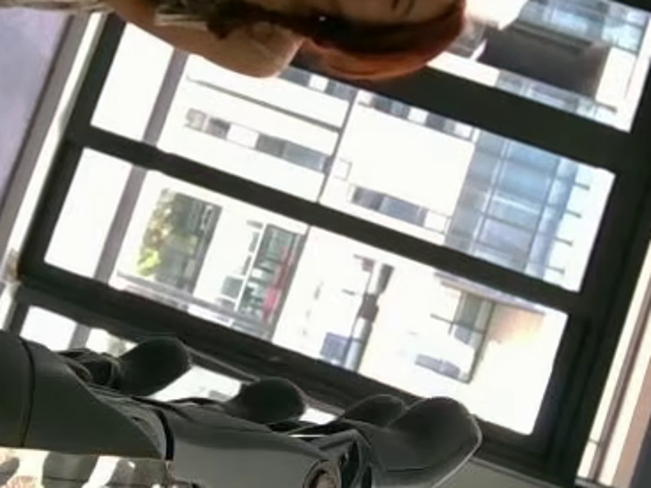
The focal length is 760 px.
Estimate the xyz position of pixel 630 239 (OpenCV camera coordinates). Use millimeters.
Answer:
(1160, -21, 2995)

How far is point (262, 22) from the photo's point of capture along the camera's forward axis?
1.174 meters

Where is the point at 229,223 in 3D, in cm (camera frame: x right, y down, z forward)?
(-38.7, -8.3, 301.6)

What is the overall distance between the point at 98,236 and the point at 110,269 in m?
0.143

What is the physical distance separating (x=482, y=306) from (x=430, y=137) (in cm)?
69.3

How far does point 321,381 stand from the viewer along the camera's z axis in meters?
2.938

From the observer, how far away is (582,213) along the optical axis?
302.4cm

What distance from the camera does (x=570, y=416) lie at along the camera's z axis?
291.6cm

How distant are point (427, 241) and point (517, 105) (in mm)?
652

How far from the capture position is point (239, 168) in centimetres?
303.6

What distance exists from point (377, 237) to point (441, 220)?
0.850 feet

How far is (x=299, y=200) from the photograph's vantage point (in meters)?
3.018

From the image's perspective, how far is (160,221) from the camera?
301.2cm

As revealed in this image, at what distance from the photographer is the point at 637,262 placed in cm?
297.5

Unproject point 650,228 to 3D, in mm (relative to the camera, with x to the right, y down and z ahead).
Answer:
(1233, -61, 2995)

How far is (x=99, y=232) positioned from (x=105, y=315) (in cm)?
33.6

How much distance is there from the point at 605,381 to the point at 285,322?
1.213 m

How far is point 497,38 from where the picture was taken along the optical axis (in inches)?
121.13
